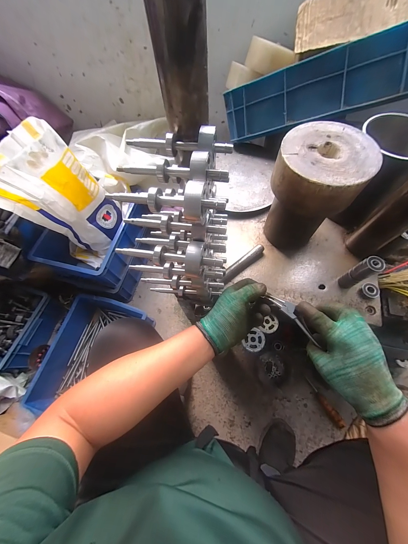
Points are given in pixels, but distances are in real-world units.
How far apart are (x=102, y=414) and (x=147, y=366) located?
8.5 centimetres

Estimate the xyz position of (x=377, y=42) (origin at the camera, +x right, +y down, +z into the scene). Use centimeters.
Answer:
(34.5, -45.6, 40.4)

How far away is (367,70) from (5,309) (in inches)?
53.54

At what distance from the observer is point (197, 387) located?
77.8cm

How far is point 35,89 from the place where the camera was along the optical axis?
34.39 inches

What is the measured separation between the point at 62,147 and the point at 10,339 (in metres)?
0.75

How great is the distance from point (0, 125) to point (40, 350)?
0.81 meters

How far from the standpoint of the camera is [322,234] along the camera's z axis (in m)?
0.51

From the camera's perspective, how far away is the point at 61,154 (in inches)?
21.04

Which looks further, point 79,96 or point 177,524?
point 79,96

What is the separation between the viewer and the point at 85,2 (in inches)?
24.72

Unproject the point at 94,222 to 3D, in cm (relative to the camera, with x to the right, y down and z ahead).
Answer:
(-38.7, -17.6, 72.0)

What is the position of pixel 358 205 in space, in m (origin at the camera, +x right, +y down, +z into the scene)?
(0.364, -0.156, 0.478)

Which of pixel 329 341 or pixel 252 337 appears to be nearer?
pixel 329 341

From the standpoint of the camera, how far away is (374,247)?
0.45 m

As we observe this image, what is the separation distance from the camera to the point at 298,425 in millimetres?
714

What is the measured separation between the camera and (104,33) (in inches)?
27.02

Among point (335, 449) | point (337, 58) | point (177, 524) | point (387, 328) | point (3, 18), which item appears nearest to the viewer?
point (177, 524)

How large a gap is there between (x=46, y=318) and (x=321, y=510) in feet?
3.28

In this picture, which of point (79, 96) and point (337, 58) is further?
point (79, 96)

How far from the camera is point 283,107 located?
0.51 meters

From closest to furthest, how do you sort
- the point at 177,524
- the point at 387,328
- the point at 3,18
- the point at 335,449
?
the point at 177,524 < the point at 335,449 < the point at 387,328 < the point at 3,18

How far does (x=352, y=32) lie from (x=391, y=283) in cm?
55.8
